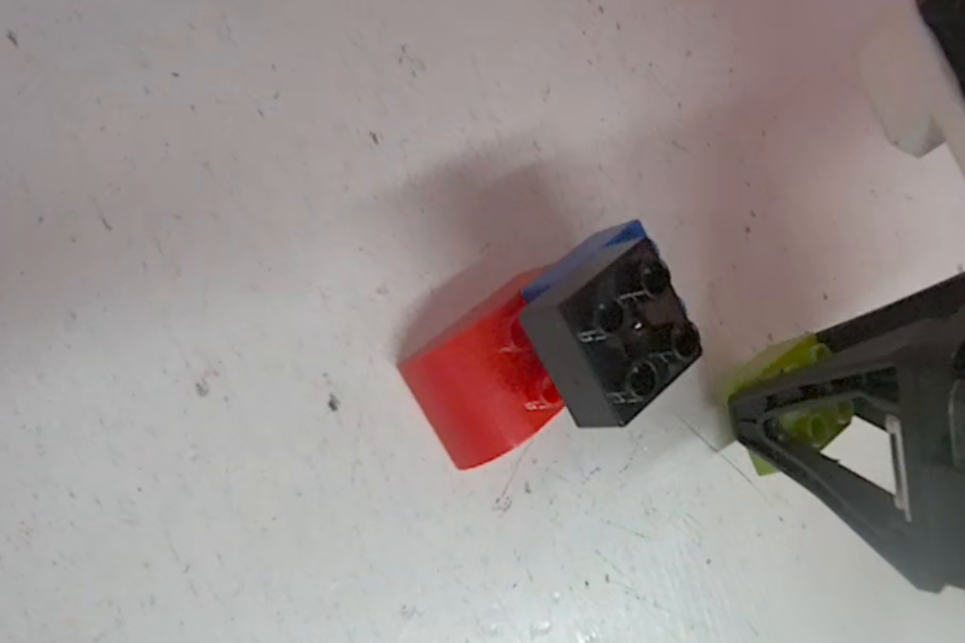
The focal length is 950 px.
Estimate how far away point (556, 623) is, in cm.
27.4
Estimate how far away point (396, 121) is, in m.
0.249
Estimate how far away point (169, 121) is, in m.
0.215
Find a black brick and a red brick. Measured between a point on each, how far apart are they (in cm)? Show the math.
Black brick: pixel (619, 340), depth: about 22.2 cm
Red brick: pixel (462, 384), depth: about 24.2 cm
Gap in the image plane: about 4.1 cm
Depth gap = 24.2 - 22.2 = 2.0 cm
Distance = sqrt(gap in the image plane^2 + depth gap^2) = sqrt(4.1^2 + 2.0^2) = 4.6 cm
